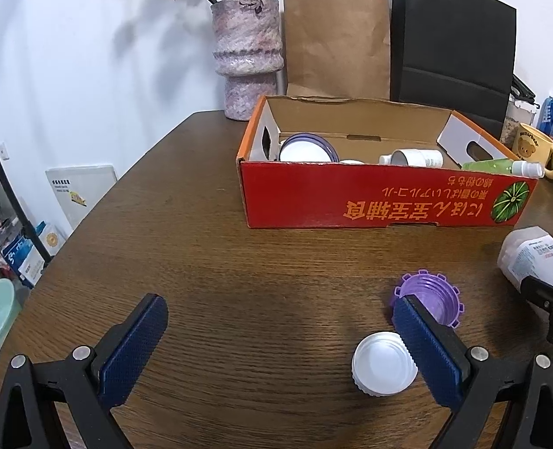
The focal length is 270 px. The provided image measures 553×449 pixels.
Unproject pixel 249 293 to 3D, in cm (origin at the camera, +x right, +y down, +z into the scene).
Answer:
(-2.0, 5.1, 19.5)

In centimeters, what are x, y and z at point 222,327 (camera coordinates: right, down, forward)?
(-3.7, 7.1, 17.3)

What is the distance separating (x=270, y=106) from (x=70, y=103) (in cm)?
69.5

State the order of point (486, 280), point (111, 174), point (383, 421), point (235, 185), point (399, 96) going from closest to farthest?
point (383, 421) < point (486, 280) < point (235, 185) < point (399, 96) < point (111, 174)

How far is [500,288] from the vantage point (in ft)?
0.570

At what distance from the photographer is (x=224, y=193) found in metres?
0.297

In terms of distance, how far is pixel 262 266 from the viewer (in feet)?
0.703

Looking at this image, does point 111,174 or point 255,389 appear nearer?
point 255,389

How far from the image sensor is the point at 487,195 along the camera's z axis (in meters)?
0.207

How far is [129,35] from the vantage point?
18.23 inches

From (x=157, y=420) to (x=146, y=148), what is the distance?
0.710m

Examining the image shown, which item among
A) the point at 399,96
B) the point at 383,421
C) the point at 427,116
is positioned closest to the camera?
the point at 383,421

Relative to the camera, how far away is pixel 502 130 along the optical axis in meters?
0.399

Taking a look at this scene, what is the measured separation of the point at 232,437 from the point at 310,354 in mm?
72

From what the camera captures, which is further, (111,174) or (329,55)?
(111,174)

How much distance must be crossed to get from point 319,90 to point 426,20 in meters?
0.257

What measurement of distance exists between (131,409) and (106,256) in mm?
153

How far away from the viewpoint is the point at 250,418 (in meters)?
0.124

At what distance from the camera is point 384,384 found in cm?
12.2

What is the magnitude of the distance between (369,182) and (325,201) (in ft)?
0.130

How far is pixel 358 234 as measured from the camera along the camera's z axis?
0.239m

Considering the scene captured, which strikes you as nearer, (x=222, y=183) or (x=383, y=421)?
(x=383, y=421)

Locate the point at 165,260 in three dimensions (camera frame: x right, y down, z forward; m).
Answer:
(-0.098, 0.032, 0.220)
